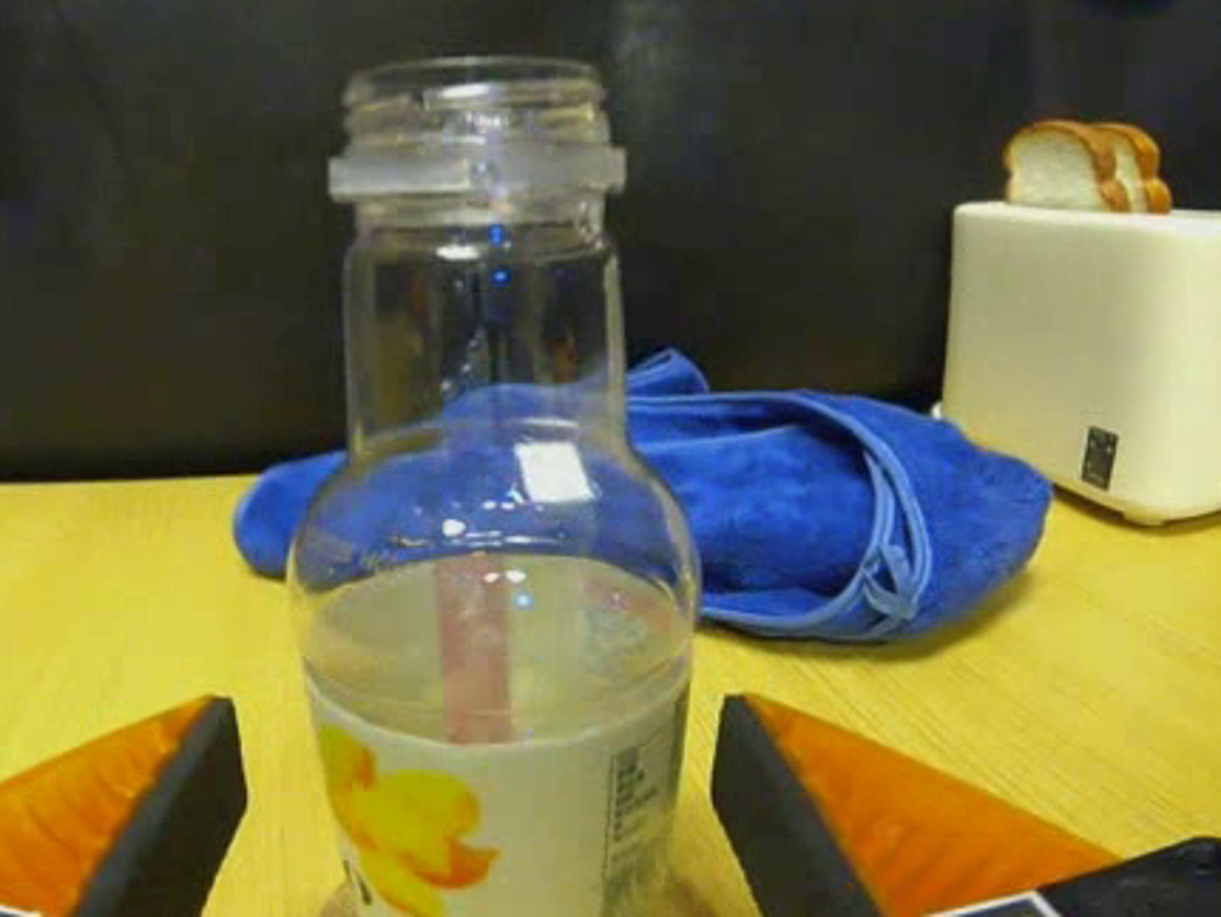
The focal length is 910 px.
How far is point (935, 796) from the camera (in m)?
0.102
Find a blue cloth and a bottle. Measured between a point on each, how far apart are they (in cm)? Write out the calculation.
Blue cloth: pixel (861, 518), depth ≈ 27.7 cm
Bottle: pixel (495, 580), depth ≈ 10.2 cm
Offset in the image plane ≈ 12.8 cm
Depth offset = 27.7 - 10.2 = 17.5 cm
Distance = sqrt(offset in the image plane^2 + depth offset^2) = sqrt(12.8^2 + 17.5^2) = 21.7 cm
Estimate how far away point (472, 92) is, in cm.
10.2
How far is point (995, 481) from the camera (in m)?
0.269
